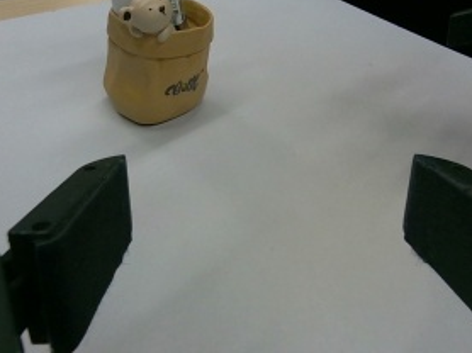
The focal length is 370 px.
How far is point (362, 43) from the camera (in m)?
0.49
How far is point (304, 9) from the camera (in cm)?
54.2
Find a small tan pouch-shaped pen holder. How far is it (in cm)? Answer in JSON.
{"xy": [155, 70], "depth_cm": 26.1}
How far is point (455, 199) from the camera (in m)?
0.08
